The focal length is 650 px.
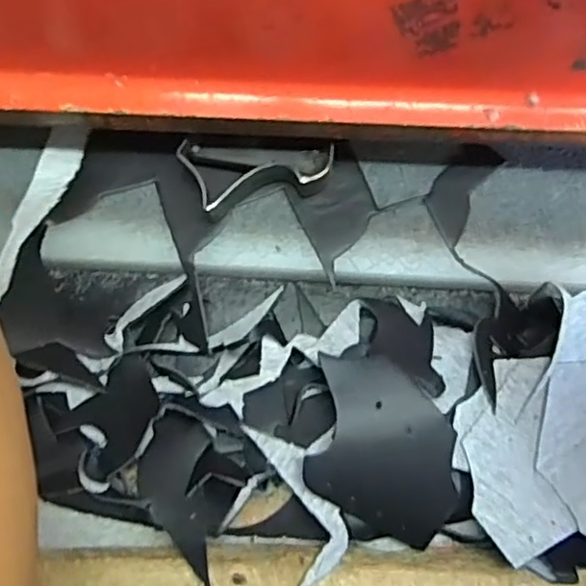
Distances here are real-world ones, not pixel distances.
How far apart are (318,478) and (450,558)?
10.1 cm

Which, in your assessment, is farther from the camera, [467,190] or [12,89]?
[467,190]

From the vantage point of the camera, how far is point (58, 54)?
1.650 feet

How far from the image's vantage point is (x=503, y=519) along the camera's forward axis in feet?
1.420

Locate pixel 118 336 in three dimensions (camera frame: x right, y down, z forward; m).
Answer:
(-0.131, 0.032, 0.493)

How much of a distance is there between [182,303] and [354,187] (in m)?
0.160

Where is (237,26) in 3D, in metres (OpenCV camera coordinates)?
(-0.045, -0.216, 0.519)

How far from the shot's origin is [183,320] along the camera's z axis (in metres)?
0.499

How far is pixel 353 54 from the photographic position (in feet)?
1.678

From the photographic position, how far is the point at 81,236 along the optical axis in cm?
48.6

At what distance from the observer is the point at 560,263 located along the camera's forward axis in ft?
1.605

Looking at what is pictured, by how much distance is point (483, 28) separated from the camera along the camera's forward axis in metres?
0.370

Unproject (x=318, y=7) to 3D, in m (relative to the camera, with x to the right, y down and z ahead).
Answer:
(0.020, -0.228, 0.509)

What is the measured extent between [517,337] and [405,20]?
0.820 ft

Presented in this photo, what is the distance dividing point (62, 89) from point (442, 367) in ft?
1.073

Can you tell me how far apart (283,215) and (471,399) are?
19.2 centimetres

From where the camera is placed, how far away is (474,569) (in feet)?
1.423

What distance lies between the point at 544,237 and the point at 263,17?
280 mm

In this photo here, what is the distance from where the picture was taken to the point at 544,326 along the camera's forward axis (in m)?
0.504

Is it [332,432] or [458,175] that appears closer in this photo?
[332,432]
